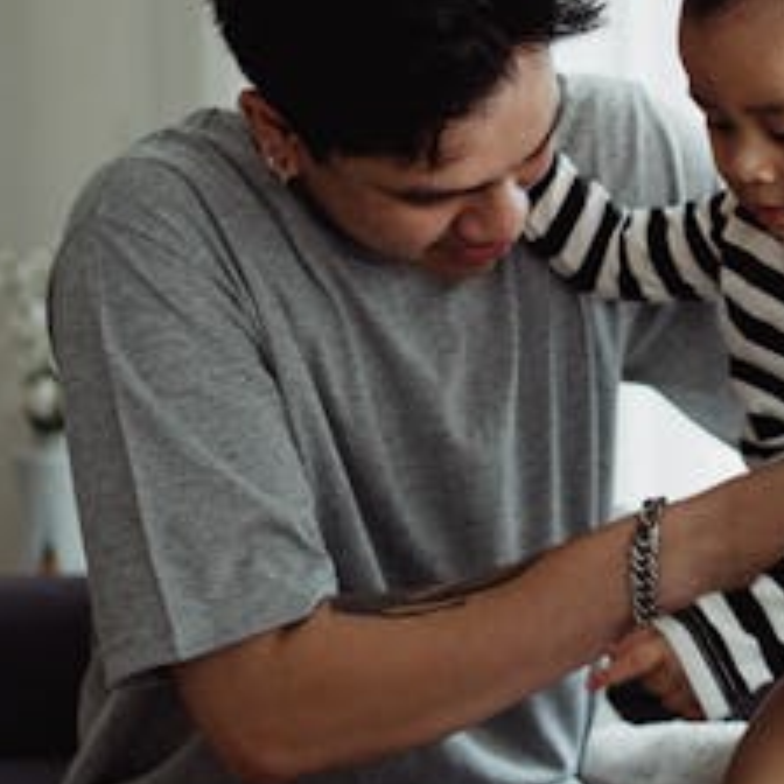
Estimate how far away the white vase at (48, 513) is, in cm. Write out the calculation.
Edge pixels: (40, 436), (58, 577)
Real size ≈ 21.0 cm
Apparent size = √((58 − 40)² + (577 − 436)²) = 142 px
Focal length ≈ 2740 px
Depth = focal length × real size ÷ apparent size = 2740 × 21.0 ÷ 142 = 405.2 cm
